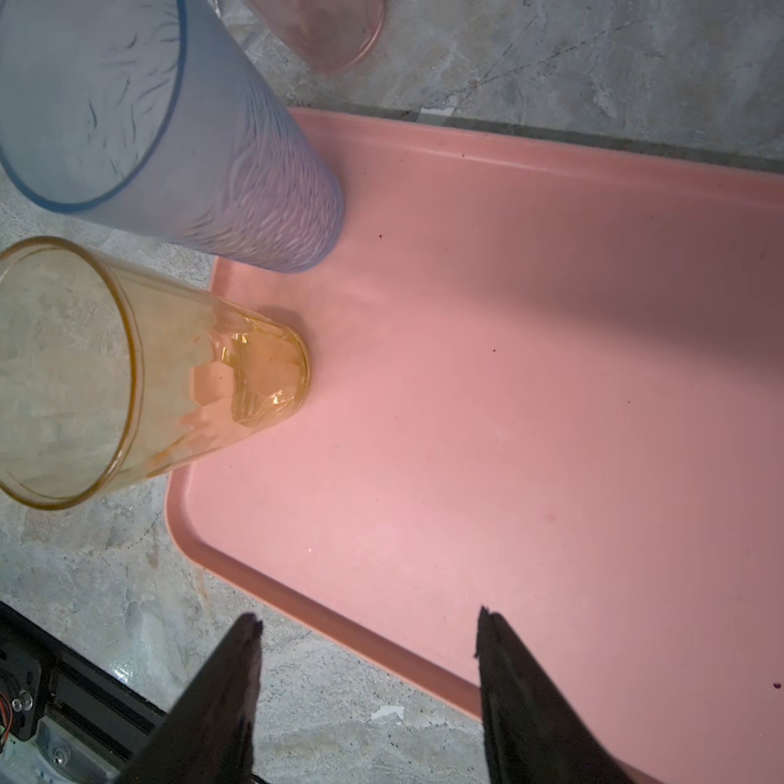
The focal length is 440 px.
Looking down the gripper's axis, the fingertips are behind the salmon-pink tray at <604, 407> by 12.5 cm.
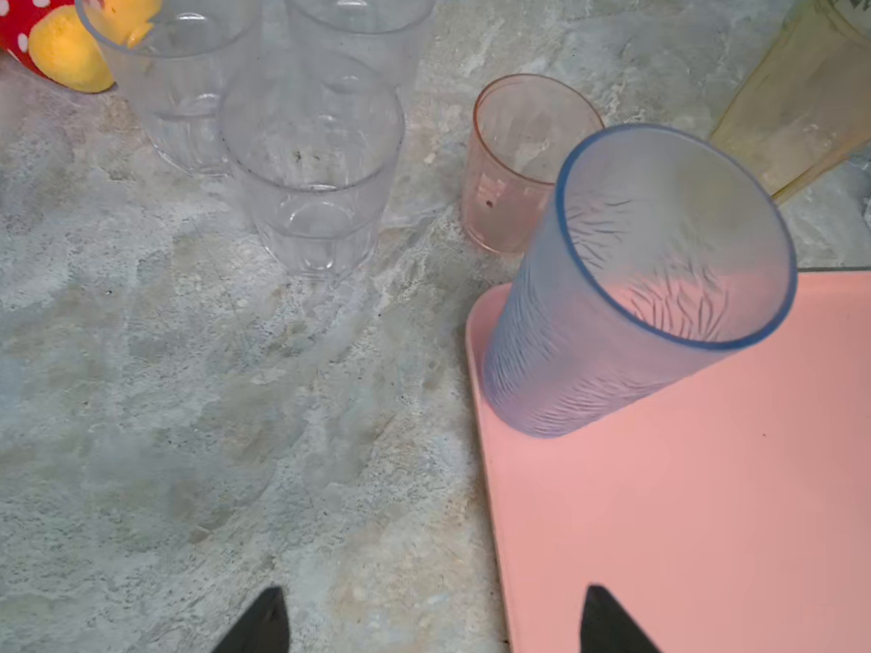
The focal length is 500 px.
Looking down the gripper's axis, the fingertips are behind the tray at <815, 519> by 14.0 cm.
